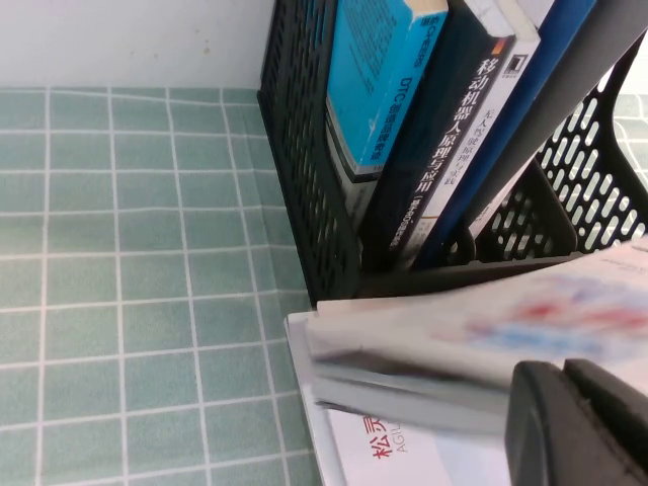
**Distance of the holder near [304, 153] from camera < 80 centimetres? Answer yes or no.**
yes

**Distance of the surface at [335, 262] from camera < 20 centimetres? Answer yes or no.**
no

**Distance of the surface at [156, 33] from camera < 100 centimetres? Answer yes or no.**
yes

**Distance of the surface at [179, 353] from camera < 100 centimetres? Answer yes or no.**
yes

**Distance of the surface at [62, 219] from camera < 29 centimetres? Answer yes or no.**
no

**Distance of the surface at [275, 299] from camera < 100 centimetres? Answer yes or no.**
yes

